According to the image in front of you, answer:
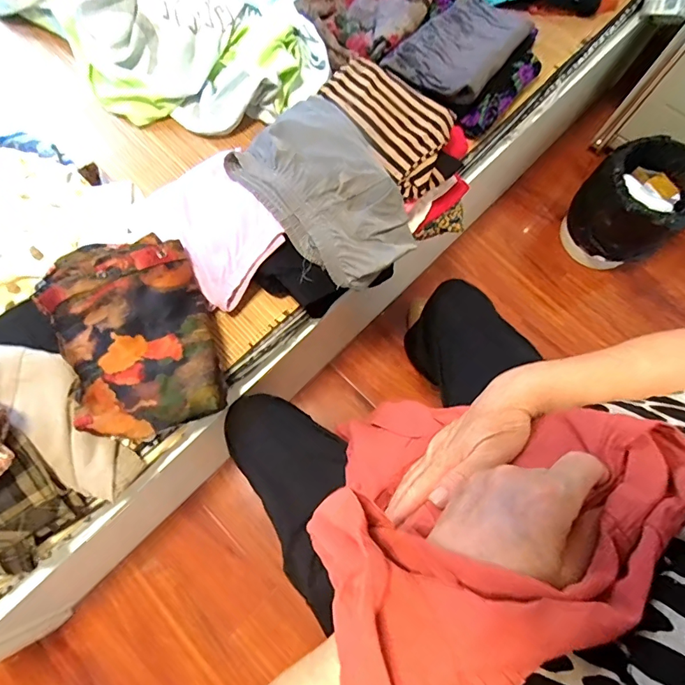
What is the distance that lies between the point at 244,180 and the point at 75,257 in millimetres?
269

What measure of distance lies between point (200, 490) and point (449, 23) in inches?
42.76

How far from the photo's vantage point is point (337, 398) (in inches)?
43.56

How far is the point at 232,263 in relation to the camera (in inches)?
26.70

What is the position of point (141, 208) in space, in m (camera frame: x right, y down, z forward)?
(-0.331, -0.221, 0.731)

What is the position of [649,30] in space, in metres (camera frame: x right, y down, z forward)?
(0.710, -0.723, 1.073)

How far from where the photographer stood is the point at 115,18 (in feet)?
2.512

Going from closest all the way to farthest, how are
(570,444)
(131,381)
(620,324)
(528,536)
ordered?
(528,536) → (570,444) → (131,381) → (620,324)

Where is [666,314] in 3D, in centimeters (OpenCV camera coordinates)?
(90.1, -7.7, 128.9)

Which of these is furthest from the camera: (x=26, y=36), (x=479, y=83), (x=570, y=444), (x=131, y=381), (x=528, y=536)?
(x=26, y=36)

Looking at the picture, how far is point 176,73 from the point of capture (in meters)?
0.815

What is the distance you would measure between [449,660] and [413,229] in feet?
2.094

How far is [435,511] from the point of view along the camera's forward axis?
330mm

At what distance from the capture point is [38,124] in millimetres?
798

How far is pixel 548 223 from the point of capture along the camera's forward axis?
4.216ft

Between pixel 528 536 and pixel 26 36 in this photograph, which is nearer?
pixel 528 536

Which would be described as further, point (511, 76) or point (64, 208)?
point (511, 76)

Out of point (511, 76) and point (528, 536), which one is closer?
point (528, 536)

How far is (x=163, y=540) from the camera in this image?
1007 mm

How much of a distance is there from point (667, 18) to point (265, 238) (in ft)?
3.532

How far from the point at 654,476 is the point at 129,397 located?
57.4 centimetres

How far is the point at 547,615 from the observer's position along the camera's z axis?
204 mm

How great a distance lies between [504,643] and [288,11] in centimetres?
100.6
